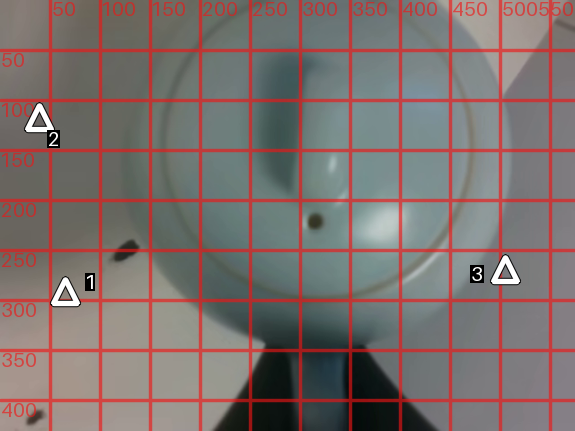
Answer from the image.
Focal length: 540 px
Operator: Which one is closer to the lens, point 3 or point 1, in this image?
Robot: point 1
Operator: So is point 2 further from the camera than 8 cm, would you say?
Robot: Yes
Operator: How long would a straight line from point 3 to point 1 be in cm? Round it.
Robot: 35
